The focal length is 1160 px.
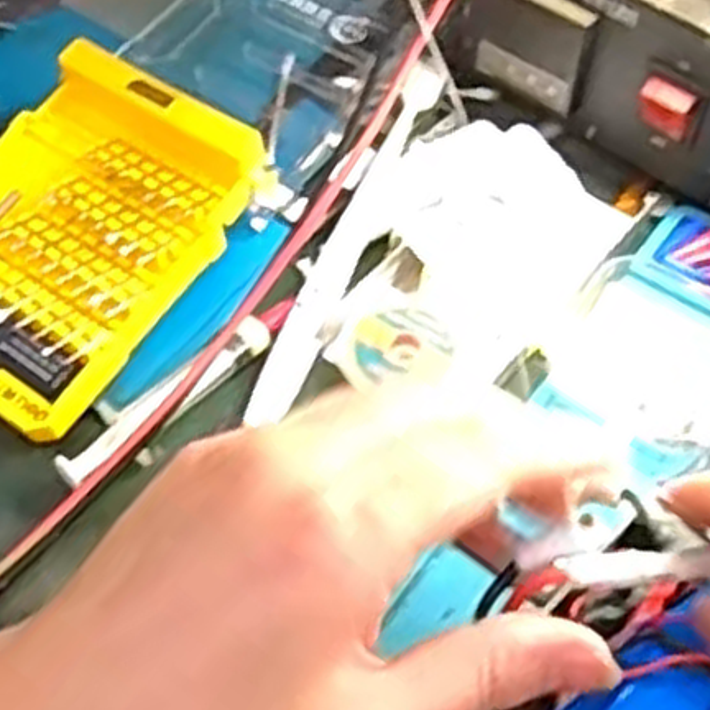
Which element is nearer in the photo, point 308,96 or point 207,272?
point 207,272

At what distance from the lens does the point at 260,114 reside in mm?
488

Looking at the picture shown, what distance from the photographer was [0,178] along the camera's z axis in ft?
1.464

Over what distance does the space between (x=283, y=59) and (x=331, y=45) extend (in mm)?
22

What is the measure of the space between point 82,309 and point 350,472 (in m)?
0.191

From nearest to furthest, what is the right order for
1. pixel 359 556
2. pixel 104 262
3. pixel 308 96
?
pixel 359 556
pixel 104 262
pixel 308 96

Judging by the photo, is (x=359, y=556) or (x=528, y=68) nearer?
(x=359, y=556)

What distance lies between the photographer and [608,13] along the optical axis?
42.0 centimetres

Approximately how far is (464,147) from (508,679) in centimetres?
25.6

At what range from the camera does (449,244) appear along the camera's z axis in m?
0.440

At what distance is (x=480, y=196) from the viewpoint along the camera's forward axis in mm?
454

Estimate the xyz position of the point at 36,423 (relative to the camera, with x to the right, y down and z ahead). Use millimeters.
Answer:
(-108, 23, 391)

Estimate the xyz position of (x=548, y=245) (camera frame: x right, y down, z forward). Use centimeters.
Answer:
(7.2, -4.2, 44.4)

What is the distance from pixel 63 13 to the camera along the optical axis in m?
0.532

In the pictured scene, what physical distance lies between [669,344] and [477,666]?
0.640ft

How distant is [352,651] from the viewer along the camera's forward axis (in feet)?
0.843

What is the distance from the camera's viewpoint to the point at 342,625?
9.71 inches

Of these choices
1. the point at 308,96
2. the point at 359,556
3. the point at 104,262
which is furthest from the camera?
the point at 308,96

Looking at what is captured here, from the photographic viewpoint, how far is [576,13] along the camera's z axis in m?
0.426

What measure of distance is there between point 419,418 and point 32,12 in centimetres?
35.1

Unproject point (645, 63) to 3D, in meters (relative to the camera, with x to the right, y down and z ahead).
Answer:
(0.106, -0.107, 0.427)

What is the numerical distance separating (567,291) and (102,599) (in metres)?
0.232

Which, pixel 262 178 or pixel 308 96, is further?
pixel 308 96
